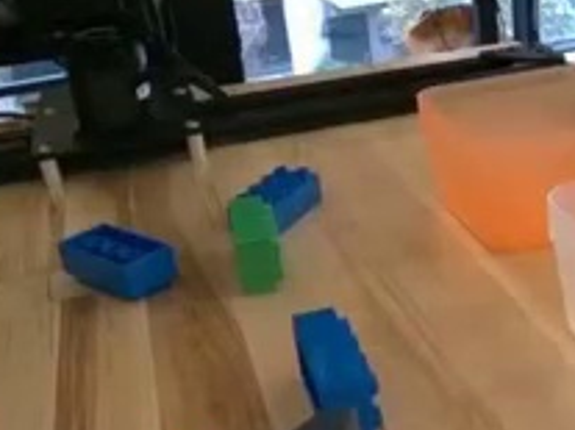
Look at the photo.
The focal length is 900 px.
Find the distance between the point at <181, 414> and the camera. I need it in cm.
around 39.8 centimetres

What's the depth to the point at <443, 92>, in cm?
around 57.1 centimetres

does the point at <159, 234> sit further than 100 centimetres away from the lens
no

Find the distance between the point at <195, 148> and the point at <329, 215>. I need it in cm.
around 16.5 centimetres

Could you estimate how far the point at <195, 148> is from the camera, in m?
around 0.705 metres

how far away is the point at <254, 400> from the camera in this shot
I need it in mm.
around 398 millimetres

